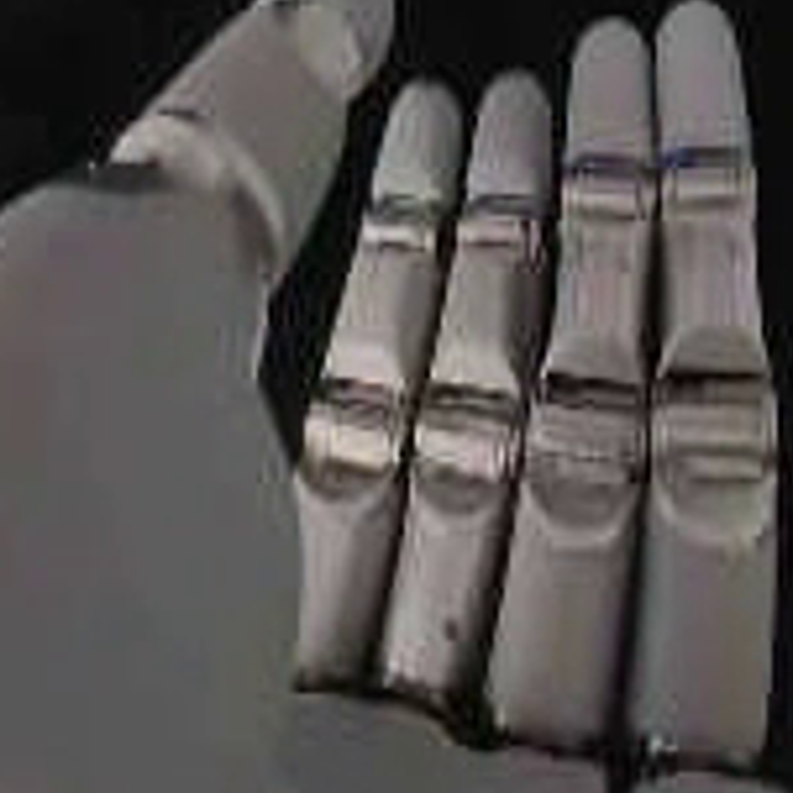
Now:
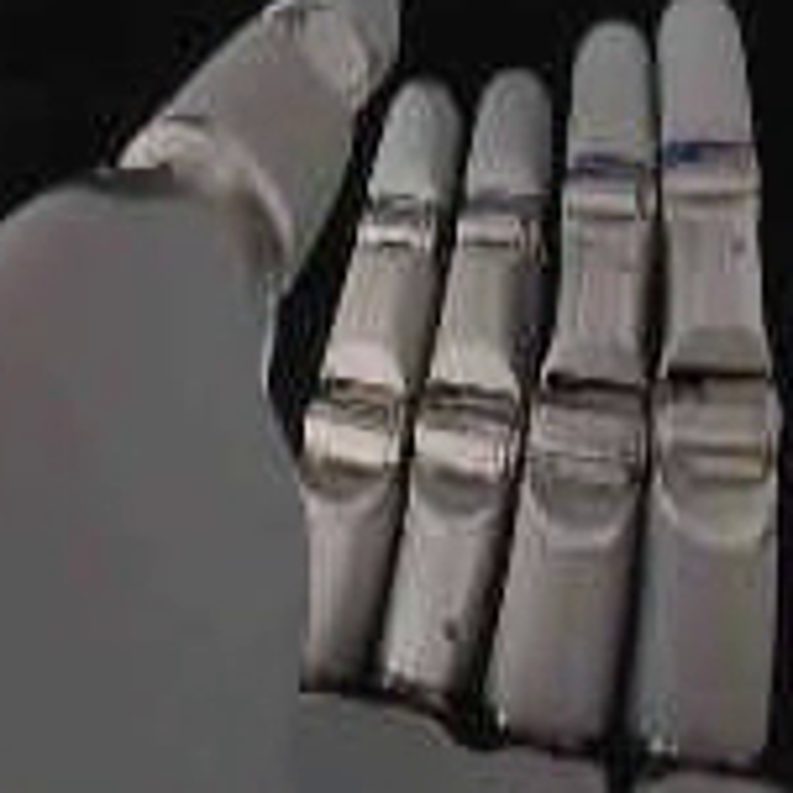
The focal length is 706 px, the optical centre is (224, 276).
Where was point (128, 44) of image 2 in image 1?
[140, 75]
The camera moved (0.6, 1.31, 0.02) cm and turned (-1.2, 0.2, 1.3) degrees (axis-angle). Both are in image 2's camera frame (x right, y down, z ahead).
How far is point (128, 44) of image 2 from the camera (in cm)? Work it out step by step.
Same point in image 1: (140, 75)
Lens distortion: too large to triangulate
Depth: about 74.6 cm
